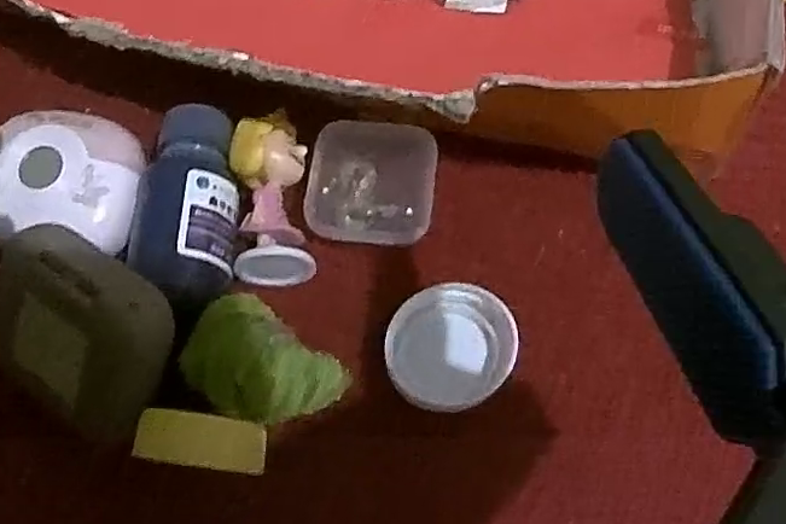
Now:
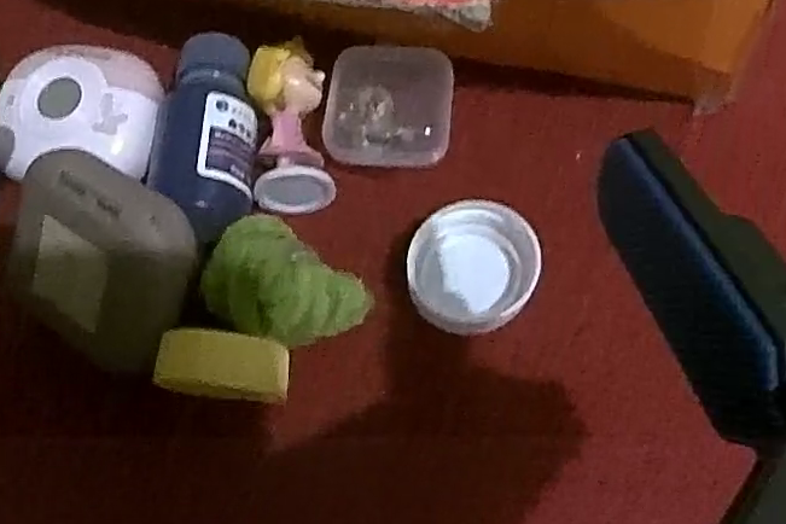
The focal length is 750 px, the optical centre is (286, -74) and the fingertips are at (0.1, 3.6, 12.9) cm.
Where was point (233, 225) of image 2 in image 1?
[212, 304]
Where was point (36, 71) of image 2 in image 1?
[16, 139]
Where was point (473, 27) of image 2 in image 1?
[457, 118]
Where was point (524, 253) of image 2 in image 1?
[502, 334]
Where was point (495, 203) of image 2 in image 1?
[474, 284]
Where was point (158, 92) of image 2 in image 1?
[140, 162]
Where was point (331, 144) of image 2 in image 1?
[313, 220]
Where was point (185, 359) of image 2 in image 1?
[162, 438]
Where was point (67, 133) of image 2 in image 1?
[47, 204]
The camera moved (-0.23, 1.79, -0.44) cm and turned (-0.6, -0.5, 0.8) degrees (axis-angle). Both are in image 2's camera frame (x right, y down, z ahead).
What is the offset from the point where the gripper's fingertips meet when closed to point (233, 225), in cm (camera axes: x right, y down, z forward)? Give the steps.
Same point in image 1: (212, 304)
Lens distortion: too large to triangulate
Depth by eye ≈ 16.4 cm
Right of the camera ≈ -1.2 cm
Down from the camera ≈ 6.9 cm
Offset = (right, down, depth) - fingertips = (-1.2, 6.9, 16.4) - (0.1, 3.6, 12.9) = (-1.3, 3.3, 3.5) cm
If I closed now, would that point be between the fingertips? no
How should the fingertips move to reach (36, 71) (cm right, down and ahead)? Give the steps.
Same point in image 1: (16, 139)
Lens distortion: too large to triangulate
Depth by eye ≈ 20.4 cm
Right of the camera ≈ -7.2 cm
Down from the camera ≈ 4.2 cm
Offset = (right, down, depth) - fingertips = (-7.2, 4.2, 20.4) - (0.1, 3.6, 12.9) = (-7.3, 0.6, 7.5) cm
If I closed now, would that point be between the fingertips? no
